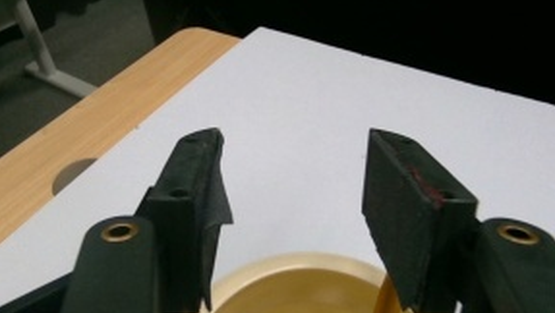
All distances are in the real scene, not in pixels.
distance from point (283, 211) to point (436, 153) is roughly 12.8 cm
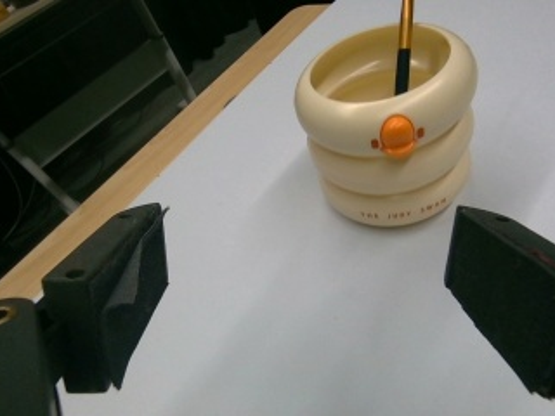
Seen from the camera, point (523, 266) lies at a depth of 7.5 cm.
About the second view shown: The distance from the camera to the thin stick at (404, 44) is 22.6 cm.
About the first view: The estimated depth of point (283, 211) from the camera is 28.3 cm.
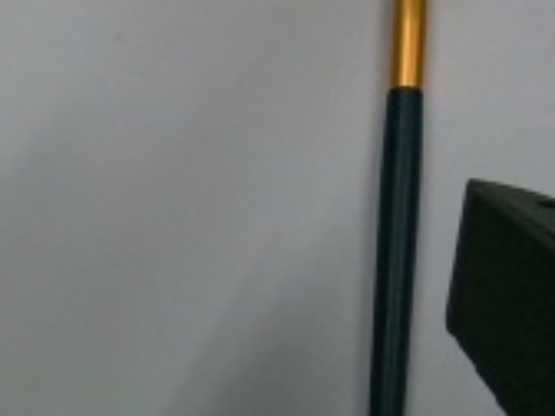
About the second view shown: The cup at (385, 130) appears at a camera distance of 19.1 cm.
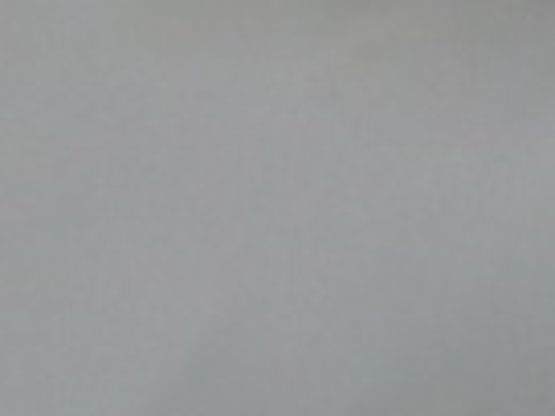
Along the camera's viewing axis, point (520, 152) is 23.4 cm out.
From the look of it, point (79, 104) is 29.0 cm from the camera.
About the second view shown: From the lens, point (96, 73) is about 158.7 cm away.
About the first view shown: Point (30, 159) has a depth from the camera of 35.0 cm.
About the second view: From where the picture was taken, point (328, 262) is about 25.8 cm away.
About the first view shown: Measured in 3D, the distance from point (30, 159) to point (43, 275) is 14.3 cm.
